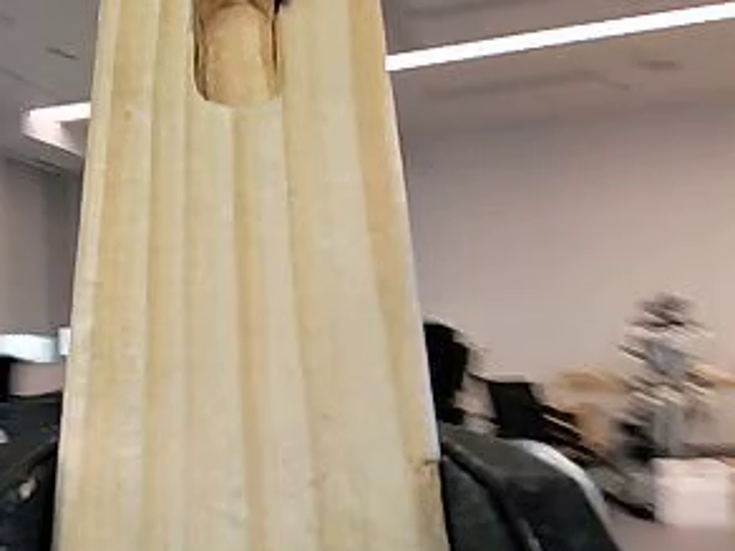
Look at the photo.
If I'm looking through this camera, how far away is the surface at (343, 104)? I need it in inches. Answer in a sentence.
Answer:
Measured from the camera, the surface at (343, 104) is 3.8 in away.
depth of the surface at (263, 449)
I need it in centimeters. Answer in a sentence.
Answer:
From the lens, the surface at (263, 449) is about 7.5 cm away.
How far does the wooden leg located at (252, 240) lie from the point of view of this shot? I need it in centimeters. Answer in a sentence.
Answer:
The wooden leg located at (252, 240) lies at roughly 8.7 cm from the camera.
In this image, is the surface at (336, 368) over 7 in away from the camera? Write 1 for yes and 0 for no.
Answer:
0
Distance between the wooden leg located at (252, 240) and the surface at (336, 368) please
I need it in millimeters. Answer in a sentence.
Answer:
The wooden leg located at (252, 240) and the surface at (336, 368) sit about 18 mm from each other.
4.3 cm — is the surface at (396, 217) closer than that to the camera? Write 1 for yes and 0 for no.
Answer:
0
